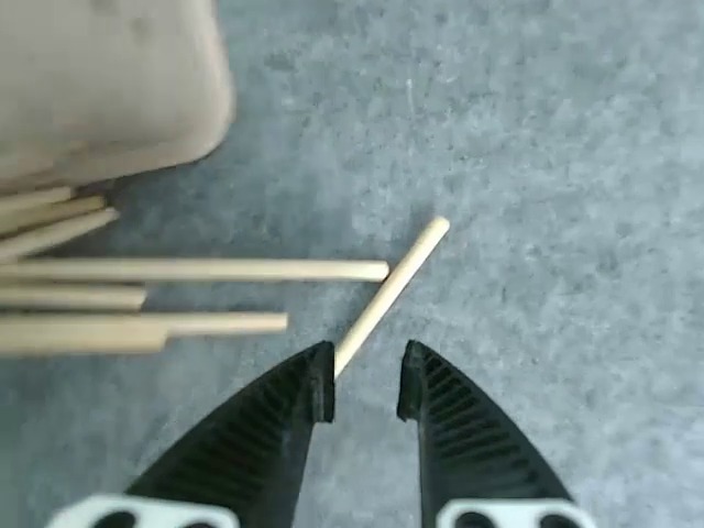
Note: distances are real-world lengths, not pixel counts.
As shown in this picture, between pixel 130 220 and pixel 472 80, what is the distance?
0.383 ft

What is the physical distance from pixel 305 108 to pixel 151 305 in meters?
0.082

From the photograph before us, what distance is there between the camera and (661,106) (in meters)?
0.149

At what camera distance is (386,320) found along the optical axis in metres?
0.162

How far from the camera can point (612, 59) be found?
14.7 cm

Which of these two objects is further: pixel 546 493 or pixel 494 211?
pixel 494 211

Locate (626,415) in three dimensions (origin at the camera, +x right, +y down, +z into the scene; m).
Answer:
(0.084, 0.048, 0.160)

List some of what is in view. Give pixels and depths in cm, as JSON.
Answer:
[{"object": "diagonal chopstick", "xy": [391, 283], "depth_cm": 15.9}]

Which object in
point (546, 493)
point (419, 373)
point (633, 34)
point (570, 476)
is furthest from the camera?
point (570, 476)

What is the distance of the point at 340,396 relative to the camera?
16.7 centimetres

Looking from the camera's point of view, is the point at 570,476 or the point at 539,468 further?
the point at 570,476

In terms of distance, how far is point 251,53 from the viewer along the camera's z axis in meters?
0.152

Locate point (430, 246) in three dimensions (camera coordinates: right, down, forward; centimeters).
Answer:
(2.1, -0.6, 15.6)

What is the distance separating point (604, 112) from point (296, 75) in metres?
0.094

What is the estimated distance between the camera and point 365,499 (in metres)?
0.172

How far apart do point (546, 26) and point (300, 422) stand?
0.130 meters

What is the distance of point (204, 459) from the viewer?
8.6cm

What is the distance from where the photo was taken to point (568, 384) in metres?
0.160
